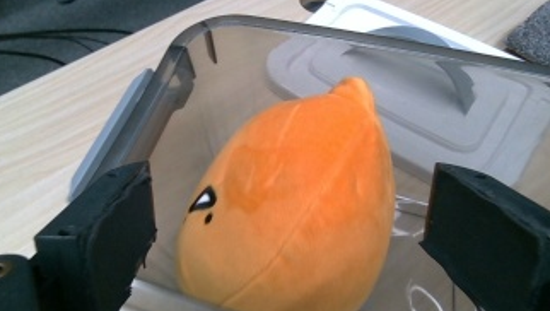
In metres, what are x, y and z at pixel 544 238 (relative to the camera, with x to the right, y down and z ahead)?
(0.047, 0.014, 0.066)

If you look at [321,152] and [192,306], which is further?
[321,152]

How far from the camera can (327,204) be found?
16.2 cm

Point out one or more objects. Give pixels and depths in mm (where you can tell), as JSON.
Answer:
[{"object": "clear plastic bin", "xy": [280, 24]}, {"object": "orange plush toy", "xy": [298, 209], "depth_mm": 160}]

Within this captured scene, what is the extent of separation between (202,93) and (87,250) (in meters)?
0.17

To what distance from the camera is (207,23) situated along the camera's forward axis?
0.702 feet

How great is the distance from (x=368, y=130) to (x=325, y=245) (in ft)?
0.20

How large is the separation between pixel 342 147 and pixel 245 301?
0.08 m

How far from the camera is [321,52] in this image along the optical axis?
0.710 feet

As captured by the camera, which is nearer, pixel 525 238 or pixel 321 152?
pixel 525 238

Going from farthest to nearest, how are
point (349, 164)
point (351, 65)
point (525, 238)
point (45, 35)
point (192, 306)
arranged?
point (45, 35) → point (351, 65) → point (349, 164) → point (192, 306) → point (525, 238)

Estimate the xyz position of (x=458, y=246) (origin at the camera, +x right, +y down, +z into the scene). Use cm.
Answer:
(4.3, 2.1, 8.8)

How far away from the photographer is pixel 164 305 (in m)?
0.14

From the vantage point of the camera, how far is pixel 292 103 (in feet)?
0.67

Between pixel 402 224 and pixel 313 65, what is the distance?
0.465 feet

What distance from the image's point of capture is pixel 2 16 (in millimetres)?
1419

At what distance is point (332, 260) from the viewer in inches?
6.30

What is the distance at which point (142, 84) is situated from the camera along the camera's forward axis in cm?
21.3
